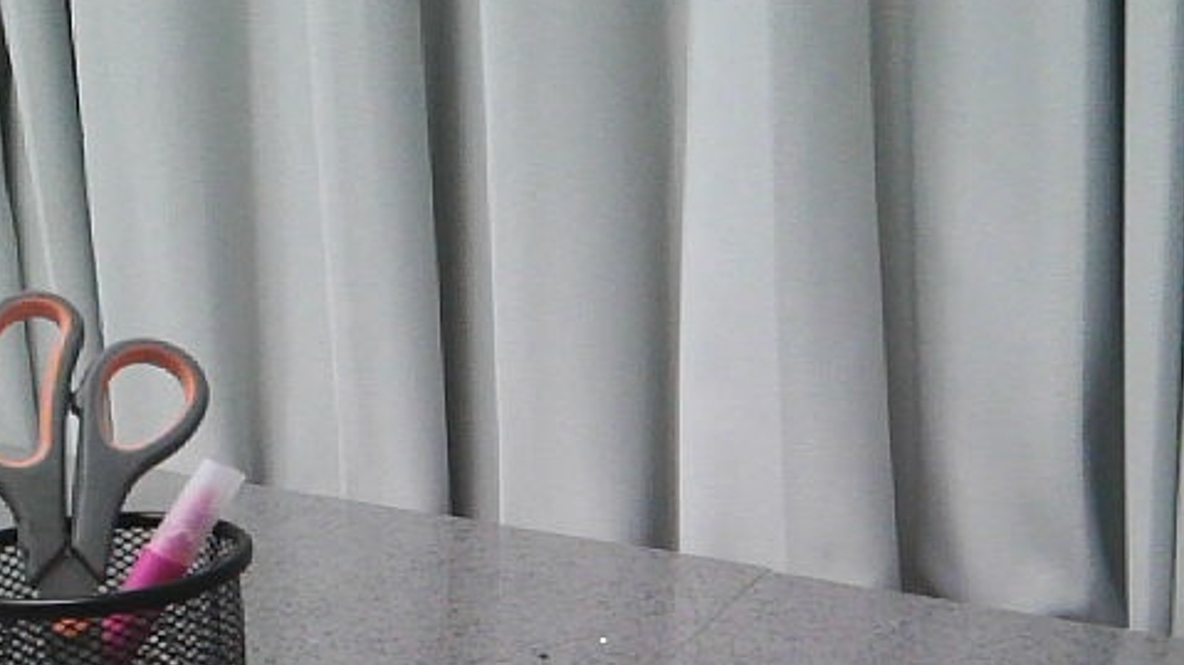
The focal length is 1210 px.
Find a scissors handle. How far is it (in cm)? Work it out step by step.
Location: (107, 463)
Edges: (74, 505), (174, 346)
Apparent span = sqrt((174 - 74)^2 + (505 - 346)^2) = 188 px
True span ≈ 6.7 cm
Distance = focal length * true span / apparent span = 1210 * 6.7 / 188 = 43.1 cm
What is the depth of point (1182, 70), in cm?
56.9
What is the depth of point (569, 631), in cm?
57.9
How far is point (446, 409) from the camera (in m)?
0.769
